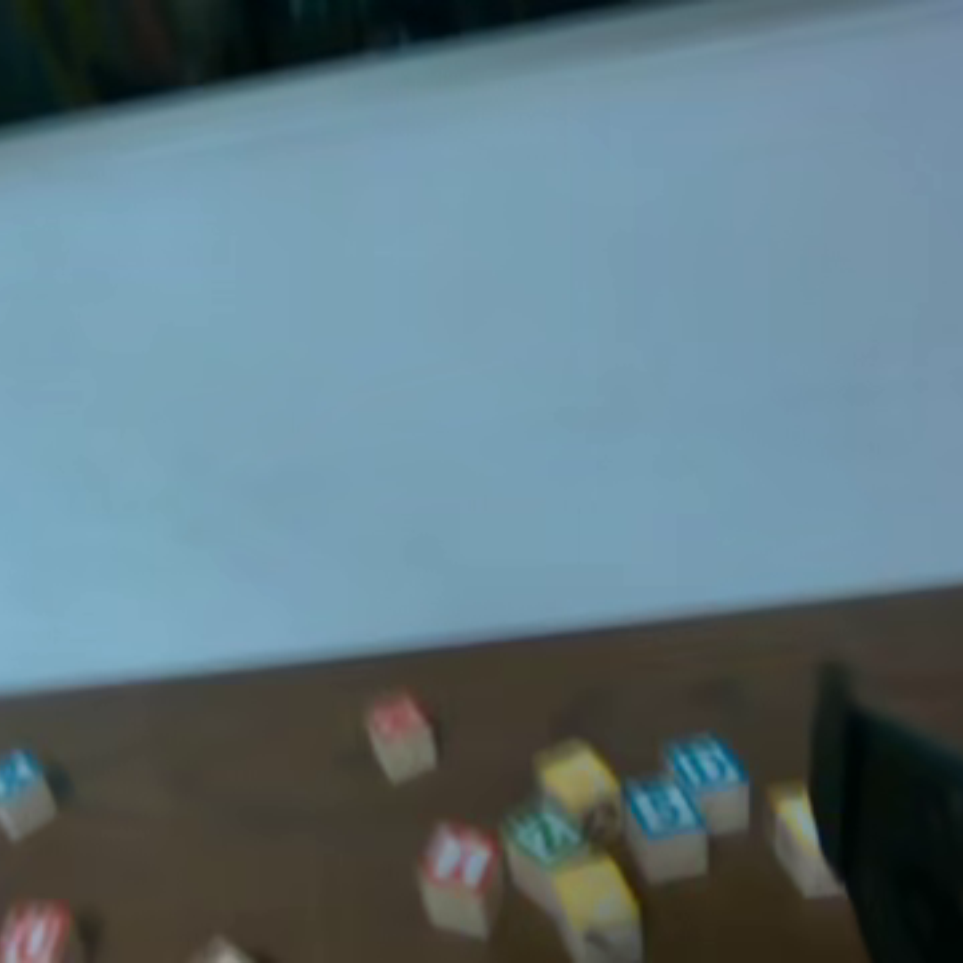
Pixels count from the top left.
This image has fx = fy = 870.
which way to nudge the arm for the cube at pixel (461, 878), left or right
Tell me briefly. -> Right for the cube at pixel (461, 878).
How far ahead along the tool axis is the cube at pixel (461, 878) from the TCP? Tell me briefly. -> 22.0 cm in the pointing direction.
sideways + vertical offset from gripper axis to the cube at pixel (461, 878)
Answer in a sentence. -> It's 4.3 cm right and 26.9 cm down in the gripper's frame.
